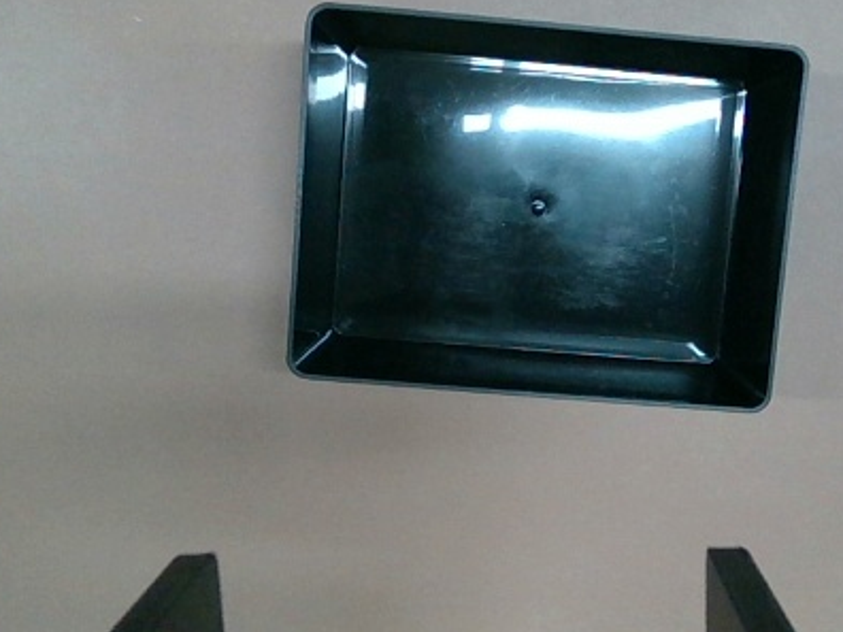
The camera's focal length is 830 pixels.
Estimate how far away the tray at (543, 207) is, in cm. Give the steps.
True size ≈ 33.9 cm
Opposite edges: (299, 188), (785, 232)
Apparent size = √((785 - 299)² + (232 - 188)²) = 488 px
Depth = focal length · true size / apparent size = 830 · 33.9 / 488 = 57.7 cm
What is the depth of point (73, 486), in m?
0.653
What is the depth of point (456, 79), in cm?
62.7
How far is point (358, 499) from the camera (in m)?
0.658
